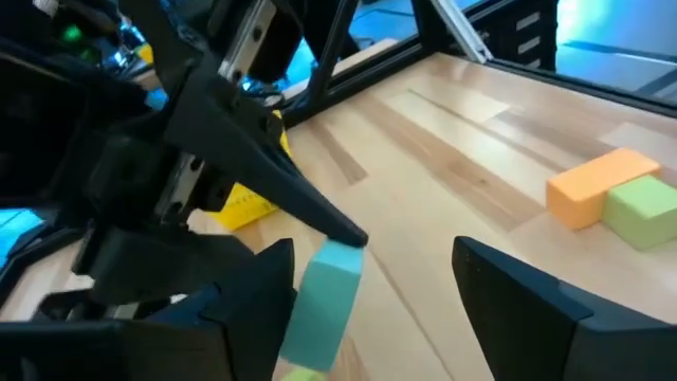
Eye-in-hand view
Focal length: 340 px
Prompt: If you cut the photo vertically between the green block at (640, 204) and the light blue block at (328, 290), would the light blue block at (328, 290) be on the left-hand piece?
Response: Yes

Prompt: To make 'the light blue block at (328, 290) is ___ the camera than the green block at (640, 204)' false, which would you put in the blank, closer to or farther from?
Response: Farther from

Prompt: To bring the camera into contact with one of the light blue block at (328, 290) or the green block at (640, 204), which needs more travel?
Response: The green block

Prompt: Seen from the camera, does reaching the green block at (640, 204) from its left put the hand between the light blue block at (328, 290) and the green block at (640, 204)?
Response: Yes

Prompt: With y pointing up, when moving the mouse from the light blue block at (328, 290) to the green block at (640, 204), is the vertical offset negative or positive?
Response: Positive

